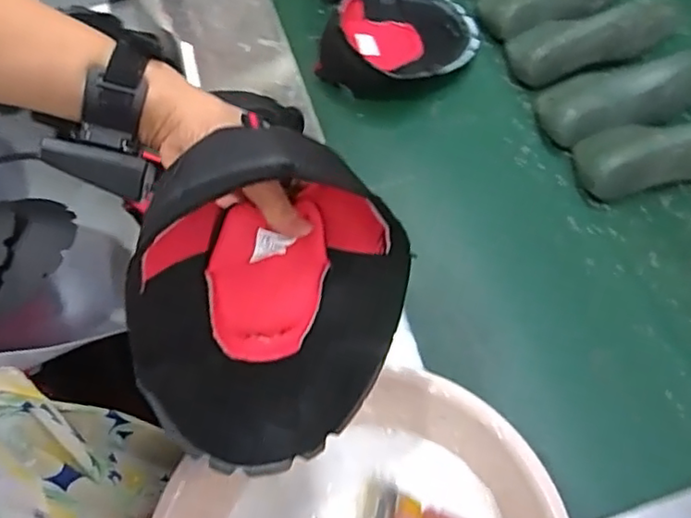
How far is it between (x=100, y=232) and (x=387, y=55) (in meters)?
0.470

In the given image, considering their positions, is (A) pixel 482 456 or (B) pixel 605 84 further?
(B) pixel 605 84

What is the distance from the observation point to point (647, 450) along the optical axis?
0.603 meters

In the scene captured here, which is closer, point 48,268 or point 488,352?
point 48,268

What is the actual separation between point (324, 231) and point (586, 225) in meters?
0.466

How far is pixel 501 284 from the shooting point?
0.731 m

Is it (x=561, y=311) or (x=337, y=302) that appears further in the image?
(x=561, y=311)

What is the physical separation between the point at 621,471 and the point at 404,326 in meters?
0.256

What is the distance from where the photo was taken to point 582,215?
0.770 m

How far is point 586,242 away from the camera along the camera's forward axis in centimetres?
74.7

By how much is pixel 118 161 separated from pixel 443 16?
2.183ft

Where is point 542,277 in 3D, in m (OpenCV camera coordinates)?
(0.235, 0.023, 0.728)

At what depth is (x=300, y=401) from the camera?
0.447 meters

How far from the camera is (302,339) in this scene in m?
0.435

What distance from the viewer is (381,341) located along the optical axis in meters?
0.431

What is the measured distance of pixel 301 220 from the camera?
416 millimetres

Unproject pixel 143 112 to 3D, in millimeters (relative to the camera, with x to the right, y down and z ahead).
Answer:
(-131, -95, 402)

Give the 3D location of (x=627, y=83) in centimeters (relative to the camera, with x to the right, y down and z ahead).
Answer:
(36.5, -22.6, 78.6)

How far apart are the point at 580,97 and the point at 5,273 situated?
699mm

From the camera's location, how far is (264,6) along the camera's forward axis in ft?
3.275

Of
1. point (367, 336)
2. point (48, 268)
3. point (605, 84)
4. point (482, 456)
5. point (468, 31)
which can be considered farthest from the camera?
point (468, 31)

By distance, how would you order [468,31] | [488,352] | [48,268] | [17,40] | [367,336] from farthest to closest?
[468,31], [488,352], [48,268], [367,336], [17,40]

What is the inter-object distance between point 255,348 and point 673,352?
18.94 inches
